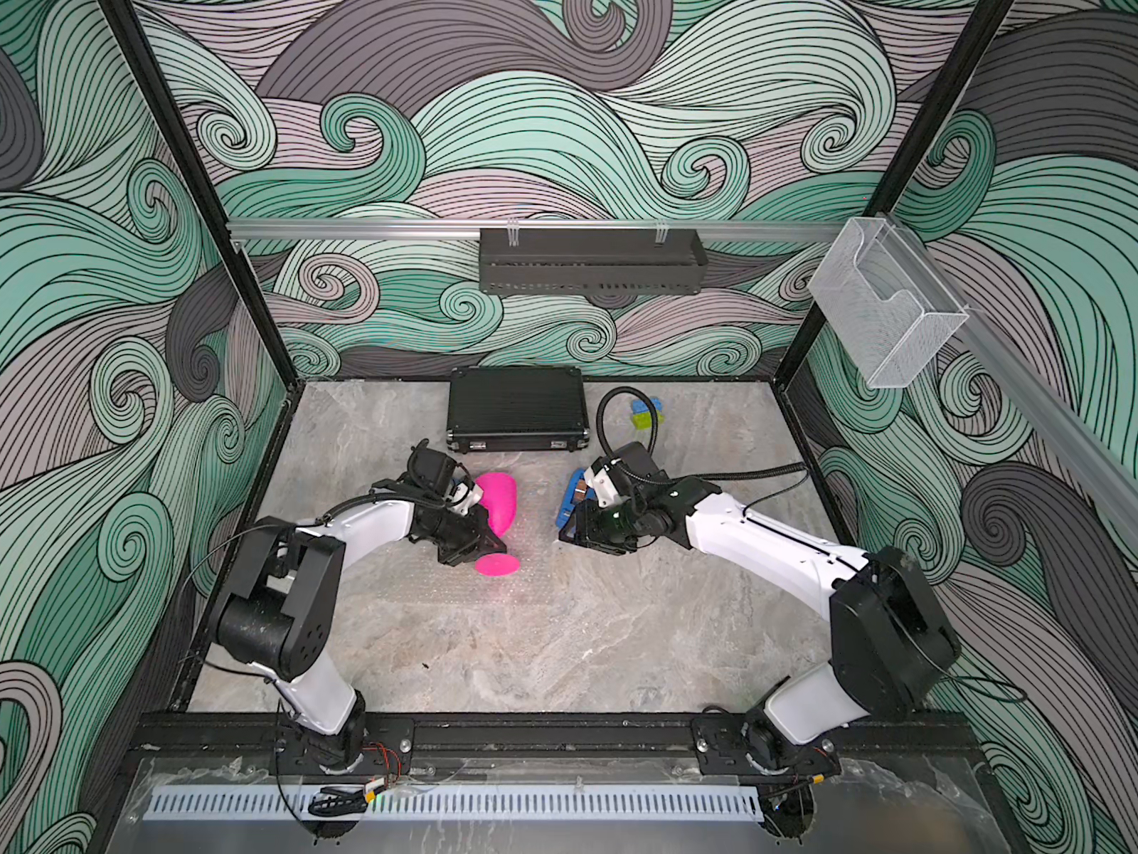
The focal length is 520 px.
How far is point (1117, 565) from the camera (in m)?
0.59
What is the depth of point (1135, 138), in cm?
56.8
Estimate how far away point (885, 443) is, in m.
0.94
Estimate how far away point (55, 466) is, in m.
0.64
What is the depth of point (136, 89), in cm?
78.0
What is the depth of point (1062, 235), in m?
0.64
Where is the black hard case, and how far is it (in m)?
(481, 416), 1.107 m
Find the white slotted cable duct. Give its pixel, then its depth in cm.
(393, 803), 71.1 cm
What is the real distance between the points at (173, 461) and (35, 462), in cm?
25.2
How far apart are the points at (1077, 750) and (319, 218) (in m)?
1.35
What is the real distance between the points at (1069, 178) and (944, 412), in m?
0.34
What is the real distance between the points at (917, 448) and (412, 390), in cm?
99.5
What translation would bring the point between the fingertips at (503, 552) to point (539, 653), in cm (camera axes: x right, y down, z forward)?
6.0, 15.2, -4.8
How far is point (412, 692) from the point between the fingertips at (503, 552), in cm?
25.4
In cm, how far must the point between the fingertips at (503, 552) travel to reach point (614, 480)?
27.4
